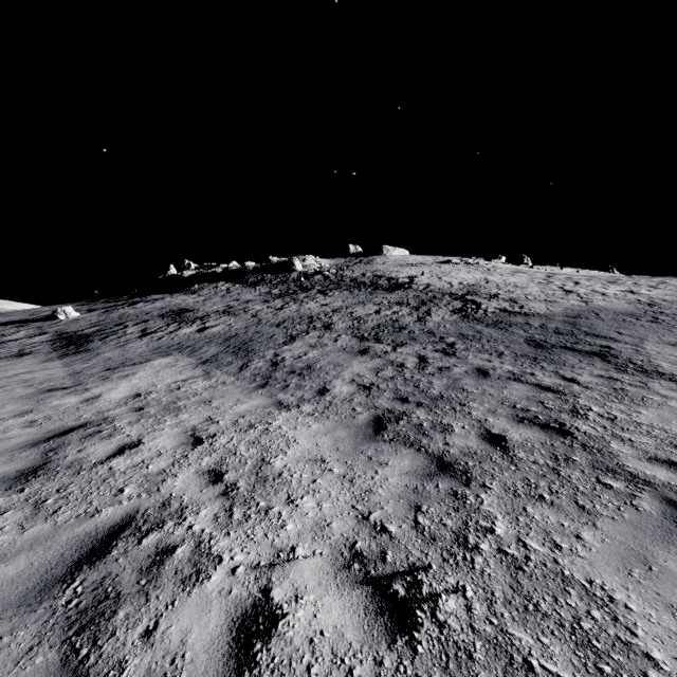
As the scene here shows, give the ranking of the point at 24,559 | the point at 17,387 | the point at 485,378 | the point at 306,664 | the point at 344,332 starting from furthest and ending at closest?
the point at 344,332, the point at 17,387, the point at 485,378, the point at 24,559, the point at 306,664

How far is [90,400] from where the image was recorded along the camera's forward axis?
8.36m

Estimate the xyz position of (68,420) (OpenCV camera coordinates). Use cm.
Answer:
(-560, 170, 701)

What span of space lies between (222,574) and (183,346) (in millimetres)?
13651

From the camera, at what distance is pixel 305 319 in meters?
18.1

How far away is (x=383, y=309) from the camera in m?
19.5

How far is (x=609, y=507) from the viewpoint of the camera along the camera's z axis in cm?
356

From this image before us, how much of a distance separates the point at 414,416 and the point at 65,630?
206 inches

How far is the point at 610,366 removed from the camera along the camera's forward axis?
8.96m

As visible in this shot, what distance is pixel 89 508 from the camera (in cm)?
391

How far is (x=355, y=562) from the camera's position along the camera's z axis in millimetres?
3049

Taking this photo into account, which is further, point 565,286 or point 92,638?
point 565,286

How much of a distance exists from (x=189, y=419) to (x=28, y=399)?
211 inches

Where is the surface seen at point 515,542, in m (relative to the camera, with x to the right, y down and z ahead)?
(1.66, 1.91, 3.18)

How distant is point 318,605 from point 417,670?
802 mm

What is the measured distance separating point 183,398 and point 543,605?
7889 millimetres

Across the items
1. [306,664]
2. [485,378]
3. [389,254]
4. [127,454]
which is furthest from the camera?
[389,254]

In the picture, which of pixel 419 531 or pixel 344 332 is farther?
pixel 344 332

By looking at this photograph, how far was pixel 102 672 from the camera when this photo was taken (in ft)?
7.24

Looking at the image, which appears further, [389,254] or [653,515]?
[389,254]

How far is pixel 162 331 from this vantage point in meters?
18.7

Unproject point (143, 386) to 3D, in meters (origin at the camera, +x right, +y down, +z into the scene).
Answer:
(-5.43, 1.34, 9.42)

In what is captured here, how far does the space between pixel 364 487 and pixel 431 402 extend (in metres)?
3.23
